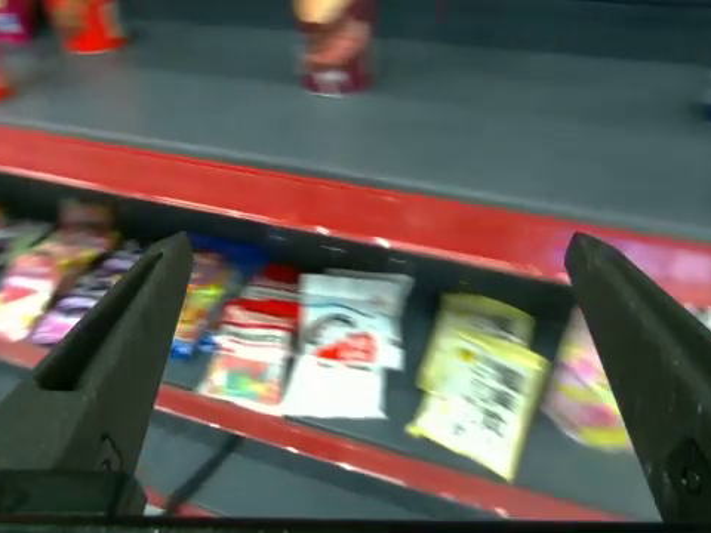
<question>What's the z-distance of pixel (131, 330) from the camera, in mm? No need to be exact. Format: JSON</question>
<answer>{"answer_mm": 90}</answer>
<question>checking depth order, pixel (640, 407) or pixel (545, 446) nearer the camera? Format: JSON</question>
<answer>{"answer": "pixel (640, 407)"}</answer>
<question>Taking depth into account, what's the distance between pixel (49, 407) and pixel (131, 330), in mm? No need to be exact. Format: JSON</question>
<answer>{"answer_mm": 20}</answer>
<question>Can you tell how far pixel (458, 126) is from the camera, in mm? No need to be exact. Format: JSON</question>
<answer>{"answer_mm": 407}</answer>
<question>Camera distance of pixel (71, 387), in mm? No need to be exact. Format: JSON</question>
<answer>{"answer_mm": 81}</answer>
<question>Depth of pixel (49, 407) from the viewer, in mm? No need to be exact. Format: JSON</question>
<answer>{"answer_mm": 73}</answer>
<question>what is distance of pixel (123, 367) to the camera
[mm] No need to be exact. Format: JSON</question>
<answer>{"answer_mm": 87}</answer>
